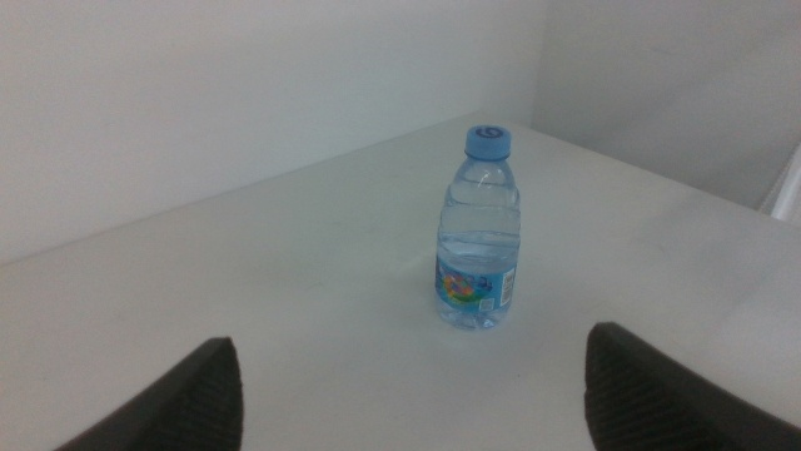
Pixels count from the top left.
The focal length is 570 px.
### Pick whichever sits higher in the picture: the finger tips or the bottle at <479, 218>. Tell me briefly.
In the picture, the bottle at <479, 218> appears higher than the finger tips.

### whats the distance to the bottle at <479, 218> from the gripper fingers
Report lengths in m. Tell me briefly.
The bottle at <479, 218> lies roughly 0.308 meters from the fingertips.

